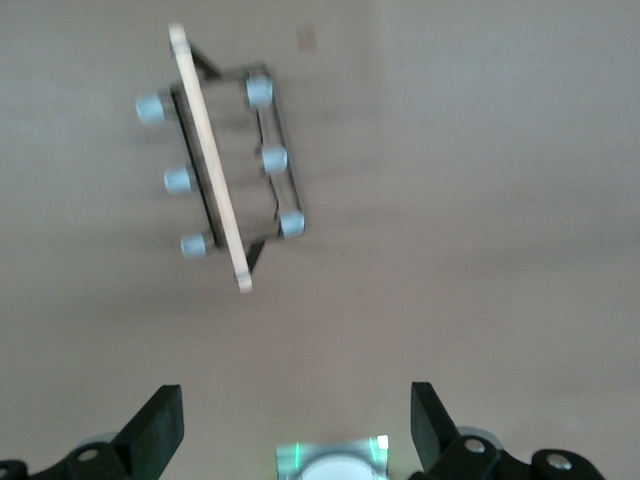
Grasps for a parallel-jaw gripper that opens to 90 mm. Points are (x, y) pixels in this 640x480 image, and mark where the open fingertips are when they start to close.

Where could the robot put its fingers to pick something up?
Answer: [[182, 159], [189, 196]]

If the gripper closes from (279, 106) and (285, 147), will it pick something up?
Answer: No

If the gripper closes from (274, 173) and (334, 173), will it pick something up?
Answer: No

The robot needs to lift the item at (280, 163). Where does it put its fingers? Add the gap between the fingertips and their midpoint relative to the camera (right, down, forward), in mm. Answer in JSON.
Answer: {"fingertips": [[273, 139], [280, 178]], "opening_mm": 42, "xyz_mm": [-51, -94, 427]}

